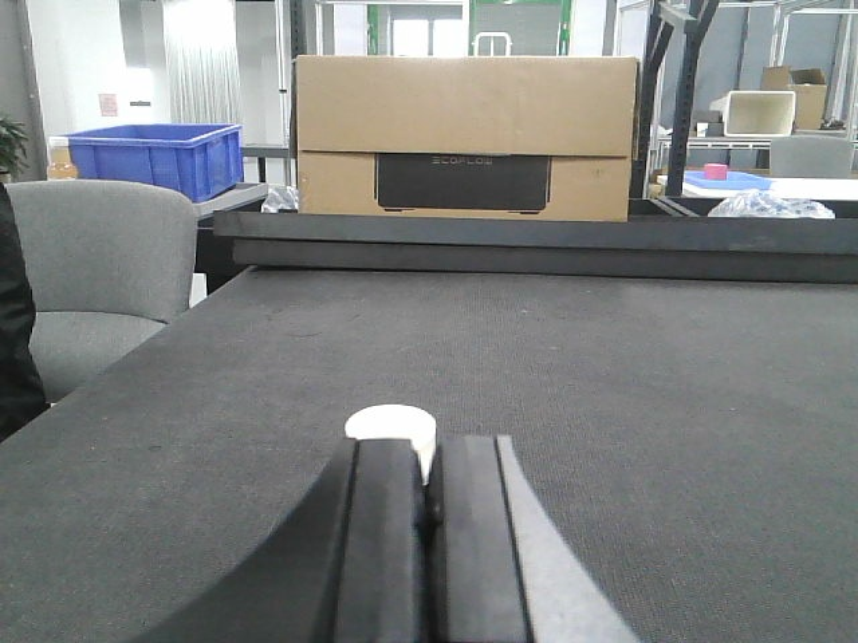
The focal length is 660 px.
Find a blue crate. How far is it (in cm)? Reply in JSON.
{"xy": [192, 160], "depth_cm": 137.8}
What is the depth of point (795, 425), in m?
0.508
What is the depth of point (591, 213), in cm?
91.9
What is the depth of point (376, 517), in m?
0.085
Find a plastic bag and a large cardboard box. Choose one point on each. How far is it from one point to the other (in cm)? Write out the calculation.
Plastic bag: pixel (755, 201), depth ≈ 165.7 cm
Large cardboard box: pixel (523, 137), depth ≈ 88.2 cm
Offset across the image ≈ 70.3 cm
Depth offset = 165.7 - 88.2 = 77.5 cm
Straight-line distance = √(offset across the image² + depth offset²) = √(70.3² + 77.5²) = 104.6 cm
